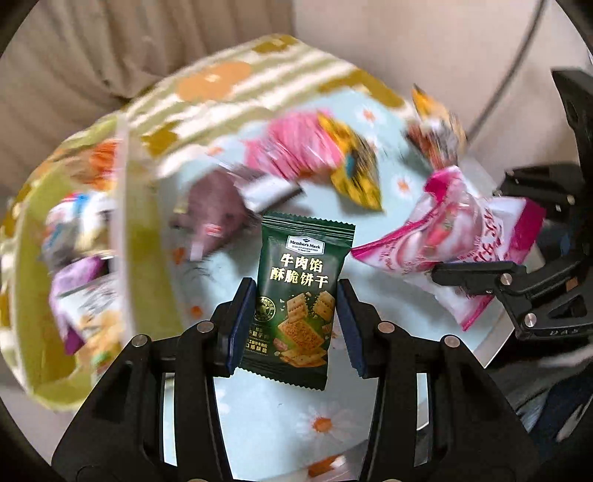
(1) What's the distance from my viewpoint to the daisy-print tablecloth located at (274,419) in centimeters?
Solution: 16.4 cm
(2) Check whether the camera can see a yellow bag.
Solution: yes
(3) Give me the depth of the point at (386,383). Use centimeters.
Solution: 4.7 cm
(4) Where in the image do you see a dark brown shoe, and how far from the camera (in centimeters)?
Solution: no dark brown shoe in this image
